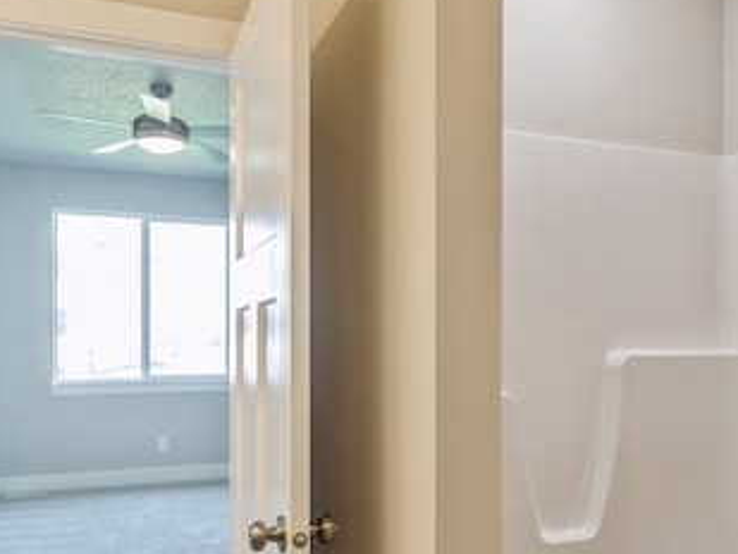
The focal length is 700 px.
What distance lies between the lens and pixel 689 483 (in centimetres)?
222

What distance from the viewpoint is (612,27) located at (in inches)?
92.4

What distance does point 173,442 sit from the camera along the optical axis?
19.4 feet

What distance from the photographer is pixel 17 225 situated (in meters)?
5.60

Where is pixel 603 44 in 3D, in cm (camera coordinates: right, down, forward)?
(77, -74, 233)

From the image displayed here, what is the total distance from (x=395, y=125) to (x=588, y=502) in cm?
145

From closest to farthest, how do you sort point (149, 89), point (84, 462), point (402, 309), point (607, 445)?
point (402, 309) → point (607, 445) → point (149, 89) → point (84, 462)

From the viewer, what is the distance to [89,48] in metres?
1.84

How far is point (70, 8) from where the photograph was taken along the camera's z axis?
1.78 m

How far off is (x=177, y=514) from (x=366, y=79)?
4.22 metres

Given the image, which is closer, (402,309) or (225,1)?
(402,309)

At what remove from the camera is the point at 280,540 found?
119 centimetres

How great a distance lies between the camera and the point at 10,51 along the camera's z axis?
11.7 ft

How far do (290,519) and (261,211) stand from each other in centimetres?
65

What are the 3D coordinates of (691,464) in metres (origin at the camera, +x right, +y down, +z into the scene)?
(1.08, 0.63, 2.23)

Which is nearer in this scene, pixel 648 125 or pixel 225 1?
pixel 225 1

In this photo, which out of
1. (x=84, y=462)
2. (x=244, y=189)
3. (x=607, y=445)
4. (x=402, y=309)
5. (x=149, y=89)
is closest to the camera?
(x=402, y=309)

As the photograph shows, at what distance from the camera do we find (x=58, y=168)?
5.74 meters

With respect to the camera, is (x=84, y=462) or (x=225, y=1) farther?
(x=84, y=462)

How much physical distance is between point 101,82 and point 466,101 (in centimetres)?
328

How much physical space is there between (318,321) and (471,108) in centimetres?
81

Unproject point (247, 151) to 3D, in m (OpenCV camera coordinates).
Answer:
(-0.28, -0.29, 1.74)

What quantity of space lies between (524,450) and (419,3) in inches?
54.4
